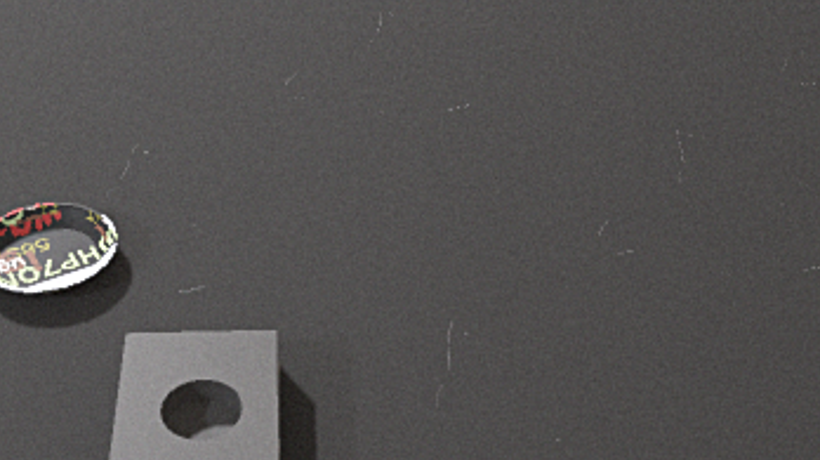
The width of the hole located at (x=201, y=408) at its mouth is 2.7 cm.
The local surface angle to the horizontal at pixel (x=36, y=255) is 0 deg.
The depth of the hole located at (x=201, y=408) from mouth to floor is 1.0 cm.
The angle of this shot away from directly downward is 52 deg.
